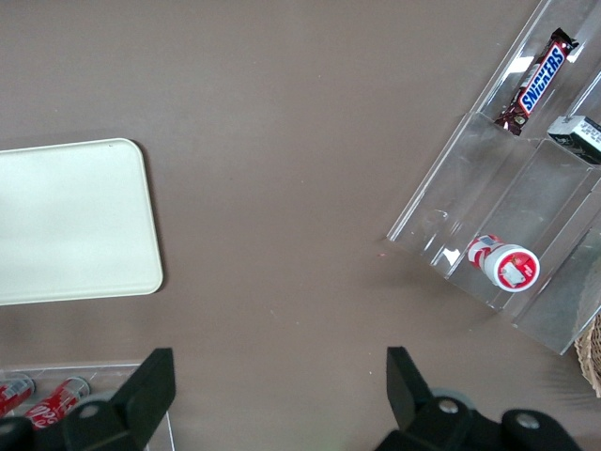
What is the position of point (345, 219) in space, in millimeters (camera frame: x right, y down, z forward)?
(62, -5, 599)

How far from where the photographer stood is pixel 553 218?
57.1cm

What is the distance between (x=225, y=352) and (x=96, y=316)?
0.238 metres

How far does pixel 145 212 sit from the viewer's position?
615 mm

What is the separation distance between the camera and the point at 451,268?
57.6 cm

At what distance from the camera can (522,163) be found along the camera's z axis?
561 mm

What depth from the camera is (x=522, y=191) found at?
57.0 cm

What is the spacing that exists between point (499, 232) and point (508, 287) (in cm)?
20.4

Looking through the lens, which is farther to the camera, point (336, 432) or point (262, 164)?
point (336, 432)

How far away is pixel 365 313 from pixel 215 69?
456 millimetres

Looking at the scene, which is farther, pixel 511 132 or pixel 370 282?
pixel 370 282

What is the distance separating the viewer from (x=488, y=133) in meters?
0.554

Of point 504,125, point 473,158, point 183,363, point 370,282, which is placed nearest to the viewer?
point 504,125

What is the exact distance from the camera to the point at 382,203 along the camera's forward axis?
591mm

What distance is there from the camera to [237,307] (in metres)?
0.639

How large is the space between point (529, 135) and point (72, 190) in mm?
698

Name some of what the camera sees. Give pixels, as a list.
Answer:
- clear stepped shelf (507, 208)

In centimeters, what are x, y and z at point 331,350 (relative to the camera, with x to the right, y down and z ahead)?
(4.2, 22.1, 64.1)
